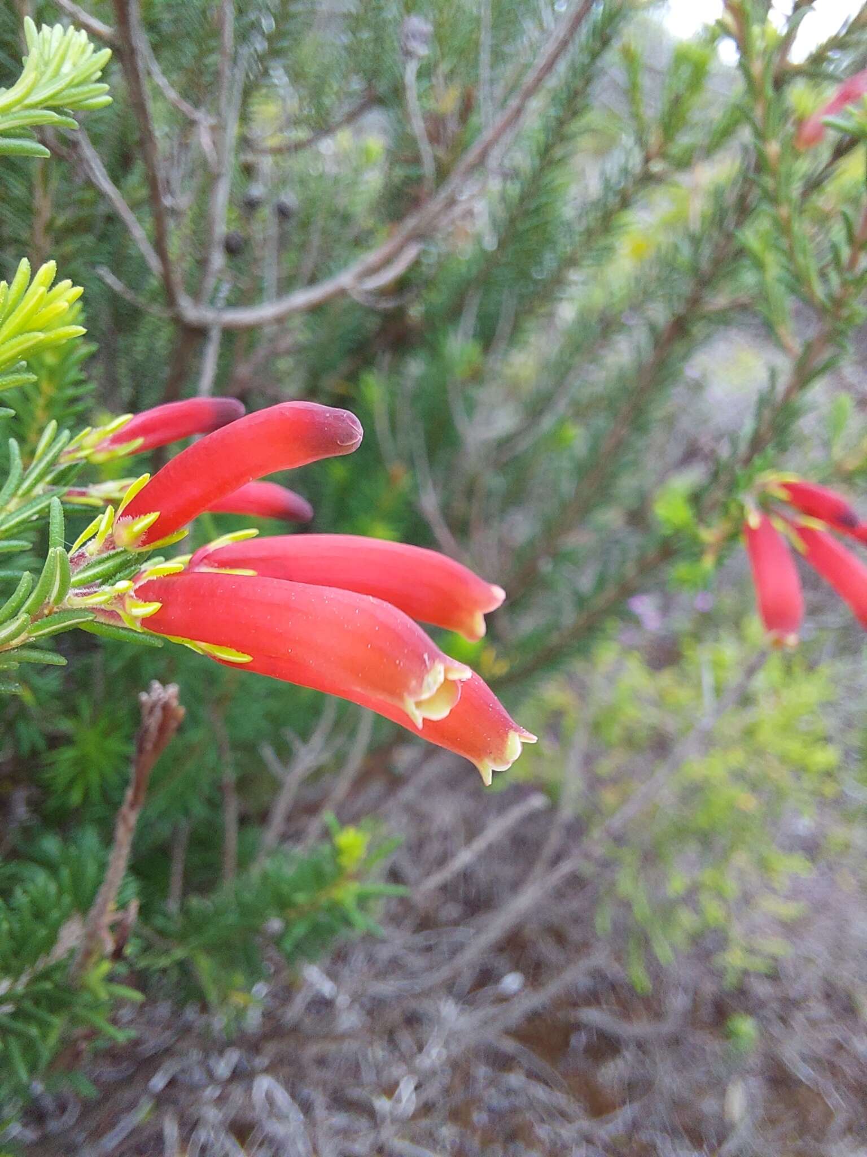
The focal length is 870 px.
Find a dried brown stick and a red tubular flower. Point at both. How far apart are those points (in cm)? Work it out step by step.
Dried brown stick: pixel (127, 814), depth ≈ 8.0 cm
Red tubular flower: pixel (309, 636), depth ≈ 5.7 cm
Difference across the image ≈ 2.7 cm
Depth difference = 8.0 − 5.7 = 2.3 cm
Total distance = √(difference across the image² + depth difference²) = √(2.7² + 2.3²) = 3.5 cm
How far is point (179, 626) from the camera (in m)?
0.058
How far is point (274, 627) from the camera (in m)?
0.058
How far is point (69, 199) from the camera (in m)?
0.102
